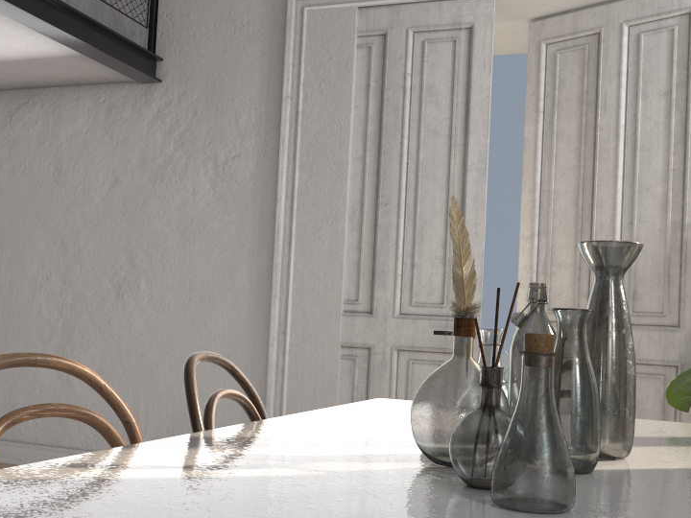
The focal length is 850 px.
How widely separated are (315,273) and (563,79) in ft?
5.80

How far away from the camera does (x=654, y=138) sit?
4406 mm

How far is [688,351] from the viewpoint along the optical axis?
4.15 meters

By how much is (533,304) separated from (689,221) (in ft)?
10.1

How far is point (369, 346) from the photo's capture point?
4719 millimetres

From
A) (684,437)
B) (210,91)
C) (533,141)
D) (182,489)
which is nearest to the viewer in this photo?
(182,489)

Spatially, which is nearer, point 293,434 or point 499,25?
point 293,434

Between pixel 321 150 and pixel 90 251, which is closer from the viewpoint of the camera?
pixel 321 150

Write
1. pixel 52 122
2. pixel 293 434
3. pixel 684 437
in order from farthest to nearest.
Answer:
1. pixel 52 122
2. pixel 684 437
3. pixel 293 434

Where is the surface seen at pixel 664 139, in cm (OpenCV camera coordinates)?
(162, -61, 437)

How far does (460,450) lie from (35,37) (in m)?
4.21

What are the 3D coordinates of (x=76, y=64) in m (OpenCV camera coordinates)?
(-1.59, -1.15, 5.09)

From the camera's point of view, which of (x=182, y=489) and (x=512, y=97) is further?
(x=512, y=97)

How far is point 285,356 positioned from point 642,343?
193 centimetres

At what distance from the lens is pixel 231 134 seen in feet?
16.8

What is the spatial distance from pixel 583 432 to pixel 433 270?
3369 millimetres

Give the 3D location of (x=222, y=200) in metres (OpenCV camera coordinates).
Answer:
(-0.74, -0.35, 5.10)

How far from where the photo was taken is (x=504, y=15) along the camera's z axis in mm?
4957

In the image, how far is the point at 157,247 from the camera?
5.23 meters

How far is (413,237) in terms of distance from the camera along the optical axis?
15.4 ft

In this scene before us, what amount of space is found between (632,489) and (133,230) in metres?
4.49

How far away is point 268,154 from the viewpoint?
5025 millimetres

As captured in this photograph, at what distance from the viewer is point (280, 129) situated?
4950 millimetres
